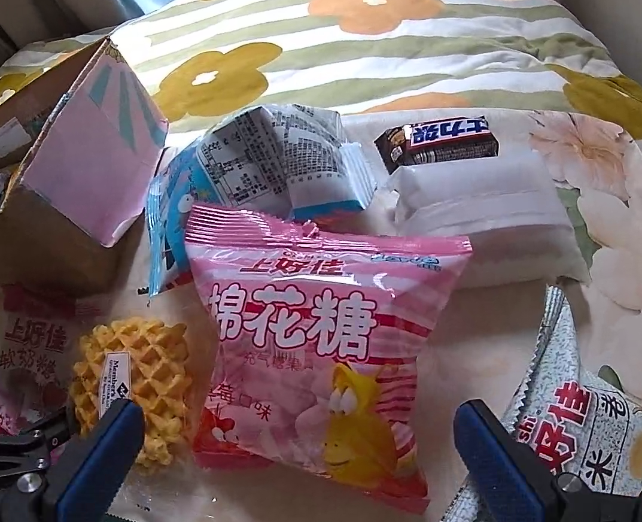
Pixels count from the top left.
Operator: Out of the grey-white bag at (571, 428) and the flowered bed quilt at (356, 28), which is closer in?
Robot: The grey-white bag
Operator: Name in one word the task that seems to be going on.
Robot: Grasping
Operator: Tell me how far it is between the box at (56, 213) and the pink marshmallow bag at (313, 357). (in centimeters)
Robot: About 16.9 cm
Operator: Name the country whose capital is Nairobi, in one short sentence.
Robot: Nairobi is the capital of Kenya.
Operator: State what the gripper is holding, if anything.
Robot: The gripper's jaws are open and it isn't holding anything.
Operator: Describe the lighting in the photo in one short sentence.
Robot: Daylight brightens the bedding at the back, while the foreground is a little dimmer.
